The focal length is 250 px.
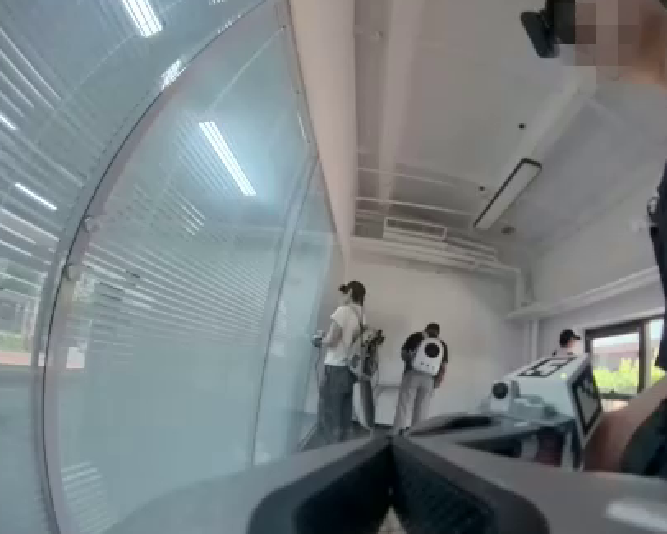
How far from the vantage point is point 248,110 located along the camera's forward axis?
108.4 cm

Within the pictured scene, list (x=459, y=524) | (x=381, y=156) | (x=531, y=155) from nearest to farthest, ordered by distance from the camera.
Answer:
(x=459, y=524), (x=531, y=155), (x=381, y=156)

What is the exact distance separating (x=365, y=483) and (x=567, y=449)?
7.33 inches

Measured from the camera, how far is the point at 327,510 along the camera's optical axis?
0.179ft

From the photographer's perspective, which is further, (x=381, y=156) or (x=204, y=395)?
(x=381, y=156)

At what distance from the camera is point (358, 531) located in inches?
2.36

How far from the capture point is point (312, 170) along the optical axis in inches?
78.33

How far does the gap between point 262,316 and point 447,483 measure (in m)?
1.472

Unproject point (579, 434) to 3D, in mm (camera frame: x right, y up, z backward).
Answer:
(186, -121, -105)

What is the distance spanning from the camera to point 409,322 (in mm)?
3671

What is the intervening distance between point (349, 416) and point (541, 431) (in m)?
2.546

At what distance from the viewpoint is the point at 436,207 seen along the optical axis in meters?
3.661

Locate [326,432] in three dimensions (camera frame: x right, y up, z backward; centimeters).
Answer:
(-12.5, -168.8, -220.1)

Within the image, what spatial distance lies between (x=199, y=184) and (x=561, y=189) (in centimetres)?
383.4

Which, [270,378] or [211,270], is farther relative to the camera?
[270,378]

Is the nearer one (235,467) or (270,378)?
(235,467)

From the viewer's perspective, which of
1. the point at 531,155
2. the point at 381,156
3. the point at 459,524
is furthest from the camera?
the point at 381,156

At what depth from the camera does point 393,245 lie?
402.9 centimetres

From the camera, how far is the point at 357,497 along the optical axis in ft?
0.211

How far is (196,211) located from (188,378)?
24.63 inches

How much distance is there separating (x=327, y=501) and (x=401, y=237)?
4.215 m

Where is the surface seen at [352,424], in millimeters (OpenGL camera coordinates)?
(157, -1639, -2254)

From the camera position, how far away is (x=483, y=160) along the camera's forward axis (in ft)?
8.774
